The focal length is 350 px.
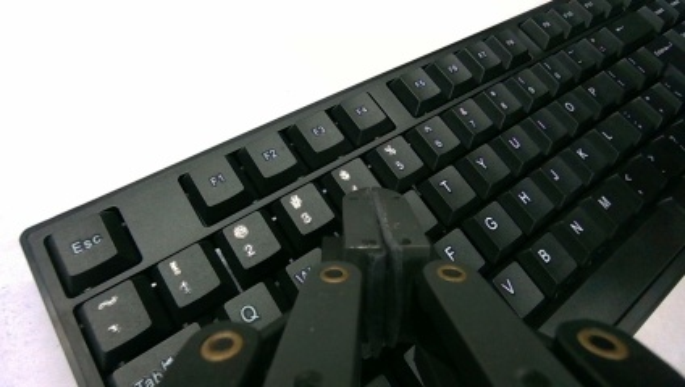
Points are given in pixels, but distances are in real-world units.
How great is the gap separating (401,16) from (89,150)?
0.16 meters

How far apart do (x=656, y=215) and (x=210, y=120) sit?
0.18 metres

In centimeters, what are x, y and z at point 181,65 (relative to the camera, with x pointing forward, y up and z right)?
(15.3, 5.7, -7.1)

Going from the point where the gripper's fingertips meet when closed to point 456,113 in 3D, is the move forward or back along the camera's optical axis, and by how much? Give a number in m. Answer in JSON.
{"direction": "forward", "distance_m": 0.022}

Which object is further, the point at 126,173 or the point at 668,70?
the point at 668,70

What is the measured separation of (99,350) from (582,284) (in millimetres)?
144

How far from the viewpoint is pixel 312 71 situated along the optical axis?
6.45 inches

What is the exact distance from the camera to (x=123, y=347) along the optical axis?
8.7 centimetres

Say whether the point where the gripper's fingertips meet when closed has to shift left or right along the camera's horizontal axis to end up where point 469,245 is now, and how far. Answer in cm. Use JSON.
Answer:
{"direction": "right", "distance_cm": 3.1}

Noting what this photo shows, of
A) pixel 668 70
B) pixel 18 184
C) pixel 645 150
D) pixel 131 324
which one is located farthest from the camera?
pixel 668 70

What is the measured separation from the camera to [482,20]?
0.664 feet

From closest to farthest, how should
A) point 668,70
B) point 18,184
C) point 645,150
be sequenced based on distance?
1. point 18,184
2. point 645,150
3. point 668,70

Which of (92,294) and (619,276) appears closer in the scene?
(92,294)

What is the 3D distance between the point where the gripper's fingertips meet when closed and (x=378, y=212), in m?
0.03

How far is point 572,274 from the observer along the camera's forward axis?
11.9 centimetres

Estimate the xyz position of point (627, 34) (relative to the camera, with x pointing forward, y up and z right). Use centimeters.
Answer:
(17.8, 8.2, 14.6)

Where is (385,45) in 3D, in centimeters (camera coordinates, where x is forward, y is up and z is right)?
(17.9, 7.6, 2.2)

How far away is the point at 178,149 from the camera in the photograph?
0.14 metres

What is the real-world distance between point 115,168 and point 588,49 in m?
0.21

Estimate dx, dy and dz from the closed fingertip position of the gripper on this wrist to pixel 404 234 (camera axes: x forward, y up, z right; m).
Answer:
(-0.035, -0.002, 0.004)

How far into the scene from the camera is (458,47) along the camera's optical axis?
0.512 feet

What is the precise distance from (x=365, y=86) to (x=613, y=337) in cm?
11.1

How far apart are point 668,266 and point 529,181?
6.2 centimetres

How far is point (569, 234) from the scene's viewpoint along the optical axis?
122 millimetres

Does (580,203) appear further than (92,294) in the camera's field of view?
Yes

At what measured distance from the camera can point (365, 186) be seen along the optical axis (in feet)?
0.38

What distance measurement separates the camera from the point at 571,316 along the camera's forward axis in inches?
4.35
